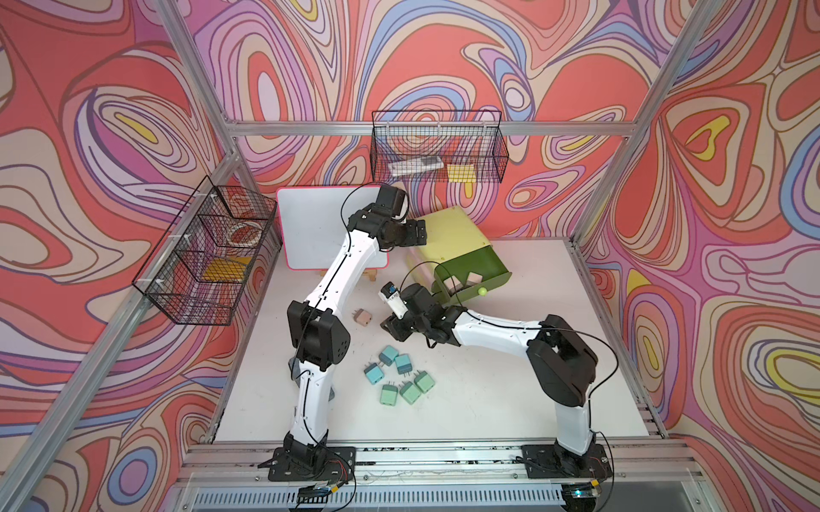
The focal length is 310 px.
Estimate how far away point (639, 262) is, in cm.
91.4
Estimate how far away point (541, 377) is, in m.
0.516
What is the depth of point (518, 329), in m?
0.554
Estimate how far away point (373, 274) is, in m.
1.093
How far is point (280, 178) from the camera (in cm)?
105.2
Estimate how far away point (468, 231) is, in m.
0.945
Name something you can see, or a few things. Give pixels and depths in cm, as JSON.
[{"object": "teal plug", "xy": [373, 371], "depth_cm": 87.4}, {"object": "grey box in back basket", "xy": [425, 163], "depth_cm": 90.1}, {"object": "yellow block in back basket", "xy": [457, 171], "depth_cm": 92.3}, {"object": "aluminium frame rail front", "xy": [243, 462], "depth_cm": 76.2}, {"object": "yellow item in left basket", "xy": [217, 269], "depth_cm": 72.8}]
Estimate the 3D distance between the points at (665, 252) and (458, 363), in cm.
62.3
